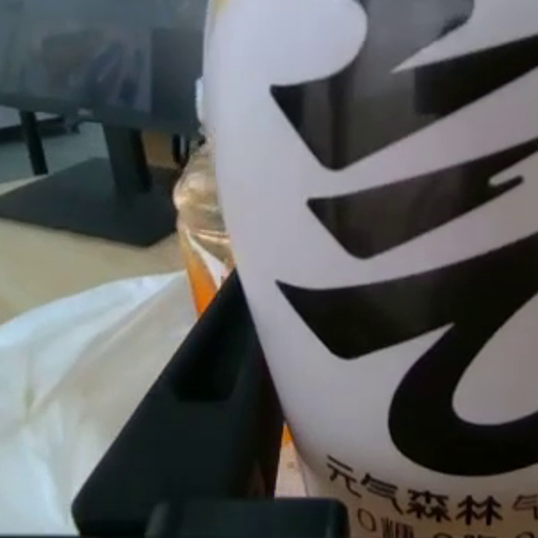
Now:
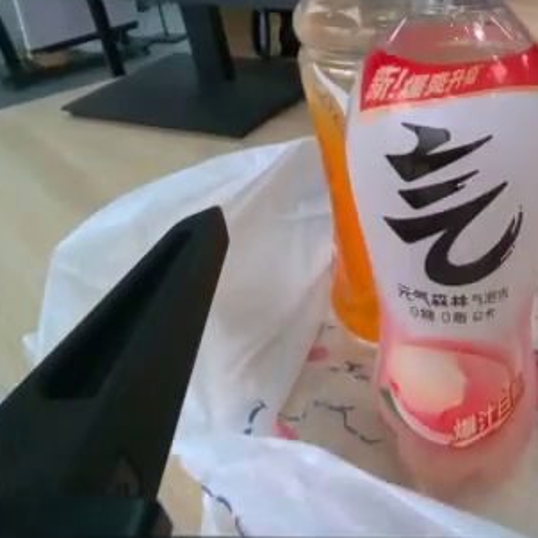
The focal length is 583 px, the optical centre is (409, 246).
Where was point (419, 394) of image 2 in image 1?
hidden
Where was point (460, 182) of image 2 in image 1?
moved
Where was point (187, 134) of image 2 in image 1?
[97, 240]
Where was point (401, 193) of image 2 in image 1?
moved
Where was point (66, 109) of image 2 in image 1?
out of view
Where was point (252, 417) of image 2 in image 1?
hidden
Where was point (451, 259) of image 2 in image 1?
moved
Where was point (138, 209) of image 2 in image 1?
[29, 331]
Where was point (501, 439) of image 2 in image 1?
out of view
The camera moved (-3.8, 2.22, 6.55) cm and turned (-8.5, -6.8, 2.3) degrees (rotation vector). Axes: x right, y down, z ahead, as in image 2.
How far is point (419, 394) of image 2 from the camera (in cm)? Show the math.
Same point in image 1: hidden, so can't triangulate
Estimated depth ~ 19.7 cm
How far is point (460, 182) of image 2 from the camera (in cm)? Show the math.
Same point in image 1: it moved, so can't triangulate
Estimated depth ~ 14.0 cm
